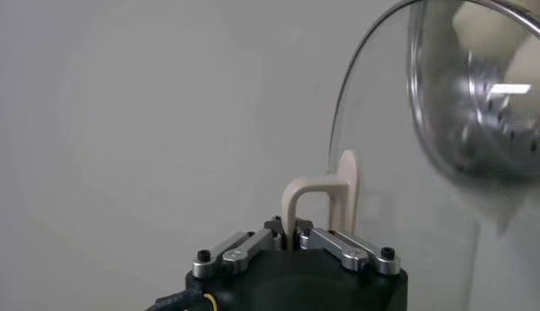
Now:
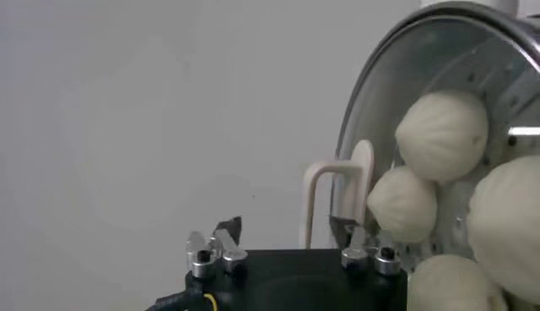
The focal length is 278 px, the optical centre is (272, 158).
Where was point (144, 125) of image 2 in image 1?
[212, 19]
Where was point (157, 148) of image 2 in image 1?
[226, 41]
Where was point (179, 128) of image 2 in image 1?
[245, 18]
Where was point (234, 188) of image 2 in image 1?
[302, 73]
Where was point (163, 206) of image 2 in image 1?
[237, 97]
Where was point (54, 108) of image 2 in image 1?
[133, 15]
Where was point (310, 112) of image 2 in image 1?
out of view
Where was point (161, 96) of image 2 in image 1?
out of view
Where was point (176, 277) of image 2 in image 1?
[254, 164]
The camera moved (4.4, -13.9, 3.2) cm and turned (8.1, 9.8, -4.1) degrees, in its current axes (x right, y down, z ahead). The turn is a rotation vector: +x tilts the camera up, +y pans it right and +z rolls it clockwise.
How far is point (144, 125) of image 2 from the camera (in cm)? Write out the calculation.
Match in image 1: (212, 19)
Lens distortion: small
Without the rotation = (212, 19) rotated by (-8.1, -9.8, 4.1) degrees = (174, 54)
Shift in y = 54 − 125 = -71 px
Pixels from centre = 54 − 158 = -104 px
Depth = (focal length × move down − pixels from centre × move ahead) / shift = (278 × (-13.9) − (-104) × 3.2) / (-71) = (-3864.2 − (-332.8)) / (-71) = -3531.4 / (-71) = 49.7 cm
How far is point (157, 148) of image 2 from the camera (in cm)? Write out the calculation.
Match in image 1: (226, 41)
Lens distortion: small
Without the rotation = (226, 41) rotated by (-8.1, -9.8, 4.1) degrees = (186, 77)
Shift in y = 77 − 148 = -71 px
Pixels from centre = 77 − 158 = -81 px
Depth = (focal length × move down − pixels from centre × move ahead) / shift = (278 × (-13.9) − (-81) × 3.2) / (-71) = (-3864.2 − (-259.2)) / (-71) = -3605 / (-71) = 50.8 cm
